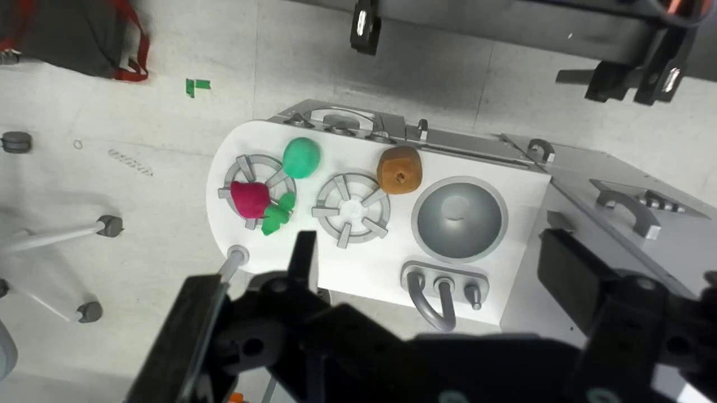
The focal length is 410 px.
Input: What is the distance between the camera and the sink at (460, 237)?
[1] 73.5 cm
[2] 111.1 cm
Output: 1
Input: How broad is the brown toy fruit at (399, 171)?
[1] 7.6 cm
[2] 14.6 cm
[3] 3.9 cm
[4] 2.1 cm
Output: 1
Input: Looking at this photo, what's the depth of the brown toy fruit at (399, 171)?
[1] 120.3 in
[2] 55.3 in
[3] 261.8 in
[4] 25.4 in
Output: 4
